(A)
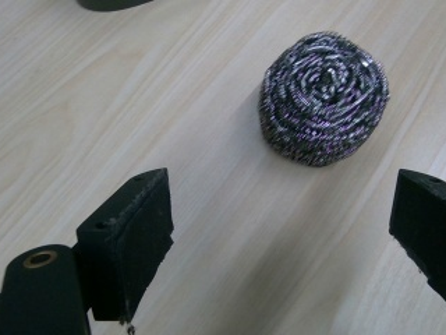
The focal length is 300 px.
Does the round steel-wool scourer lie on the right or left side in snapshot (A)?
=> right
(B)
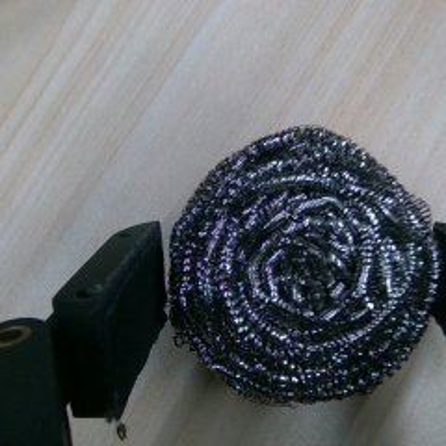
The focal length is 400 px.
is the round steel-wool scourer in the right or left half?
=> right
